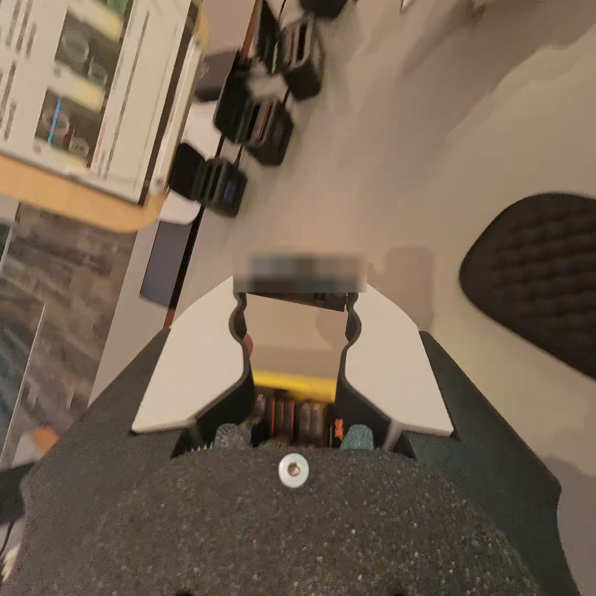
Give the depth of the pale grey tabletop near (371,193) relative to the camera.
Around 315 mm
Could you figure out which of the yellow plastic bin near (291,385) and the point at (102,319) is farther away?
The point at (102,319)
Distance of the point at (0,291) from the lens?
Around 2672 mm
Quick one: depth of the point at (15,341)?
Around 2341 mm
